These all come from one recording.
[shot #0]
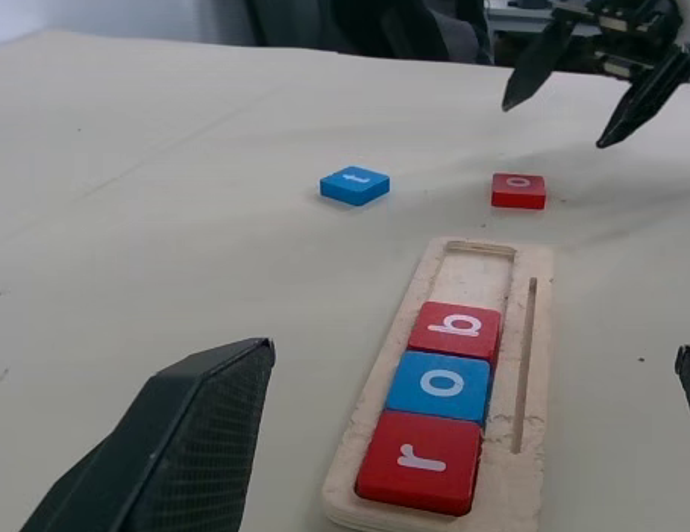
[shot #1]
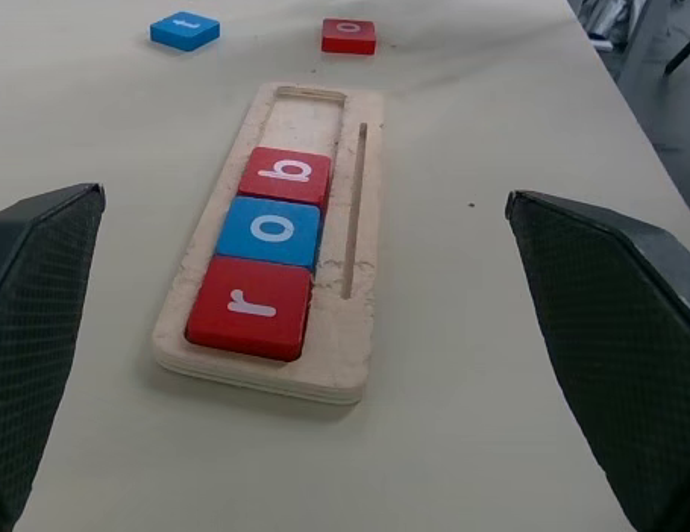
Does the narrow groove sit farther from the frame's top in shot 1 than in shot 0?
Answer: no
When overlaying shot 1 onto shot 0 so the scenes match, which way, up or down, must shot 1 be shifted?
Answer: down
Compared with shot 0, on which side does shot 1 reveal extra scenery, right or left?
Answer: right
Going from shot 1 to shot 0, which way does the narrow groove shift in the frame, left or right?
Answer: right
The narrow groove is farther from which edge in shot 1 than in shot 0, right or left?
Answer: right
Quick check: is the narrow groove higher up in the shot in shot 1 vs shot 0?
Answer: yes
